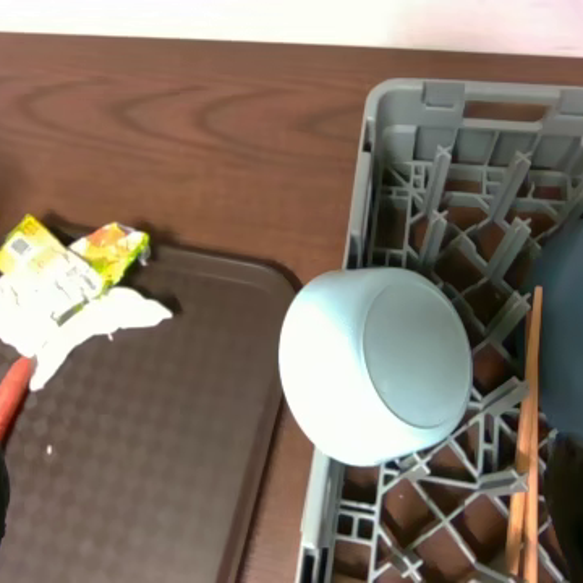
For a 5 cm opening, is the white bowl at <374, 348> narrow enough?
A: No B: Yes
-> A
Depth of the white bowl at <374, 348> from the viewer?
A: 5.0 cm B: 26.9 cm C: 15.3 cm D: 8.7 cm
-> B
